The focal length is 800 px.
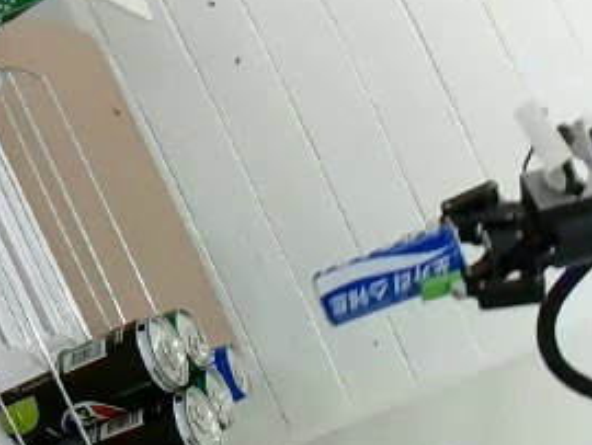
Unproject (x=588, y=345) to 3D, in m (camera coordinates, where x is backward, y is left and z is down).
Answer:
(-2.080, -0.812, 0.313)

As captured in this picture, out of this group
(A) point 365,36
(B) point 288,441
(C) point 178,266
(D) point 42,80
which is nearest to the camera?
(D) point 42,80

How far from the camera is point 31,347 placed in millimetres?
616

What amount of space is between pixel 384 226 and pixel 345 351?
0.365 meters

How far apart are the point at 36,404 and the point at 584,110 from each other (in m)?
1.812

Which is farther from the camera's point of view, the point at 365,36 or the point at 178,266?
the point at 365,36

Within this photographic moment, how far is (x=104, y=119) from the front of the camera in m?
1.045

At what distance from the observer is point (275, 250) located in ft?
7.037

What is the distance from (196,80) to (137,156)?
101.6cm

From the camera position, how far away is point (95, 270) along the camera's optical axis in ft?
2.682

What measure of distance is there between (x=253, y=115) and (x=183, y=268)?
1052mm

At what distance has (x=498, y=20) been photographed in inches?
78.20

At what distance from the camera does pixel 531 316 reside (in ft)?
6.913

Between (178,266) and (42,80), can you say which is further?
(178,266)

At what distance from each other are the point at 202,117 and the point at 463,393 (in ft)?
3.397

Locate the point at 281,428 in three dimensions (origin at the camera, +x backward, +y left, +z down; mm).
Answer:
(-2237, 36, 590)

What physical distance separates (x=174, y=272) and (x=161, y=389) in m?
0.548

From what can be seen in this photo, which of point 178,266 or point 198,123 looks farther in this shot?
point 198,123

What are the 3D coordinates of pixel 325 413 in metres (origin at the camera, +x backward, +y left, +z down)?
(-2.214, -0.089, 0.537)

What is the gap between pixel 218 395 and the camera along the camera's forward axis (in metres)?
0.595

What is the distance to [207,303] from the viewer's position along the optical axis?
112.8 cm

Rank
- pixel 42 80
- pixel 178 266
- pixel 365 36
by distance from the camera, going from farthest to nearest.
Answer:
pixel 365 36 > pixel 178 266 > pixel 42 80

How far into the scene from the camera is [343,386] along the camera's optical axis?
7.193 ft
